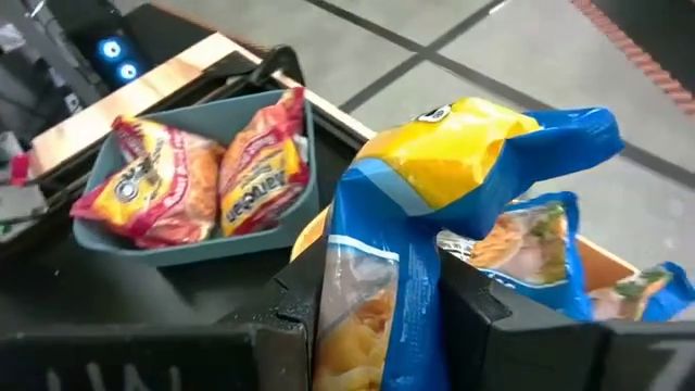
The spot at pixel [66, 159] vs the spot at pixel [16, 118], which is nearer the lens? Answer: The spot at pixel [66, 159] is closest.
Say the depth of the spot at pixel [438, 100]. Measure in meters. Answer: Approximately 1.58 m.
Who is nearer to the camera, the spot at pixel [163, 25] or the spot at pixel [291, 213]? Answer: Closer: the spot at pixel [291, 213]
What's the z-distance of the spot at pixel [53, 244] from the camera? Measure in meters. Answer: 0.37 m, roughly.
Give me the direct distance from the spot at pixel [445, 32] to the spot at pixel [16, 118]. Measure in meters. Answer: Approximately 2.06 m.
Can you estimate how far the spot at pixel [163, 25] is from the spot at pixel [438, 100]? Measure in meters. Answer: The distance is about 1.87 m.
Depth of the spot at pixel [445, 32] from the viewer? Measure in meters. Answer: The camera is 1.86 m from the spot at pixel [445, 32].
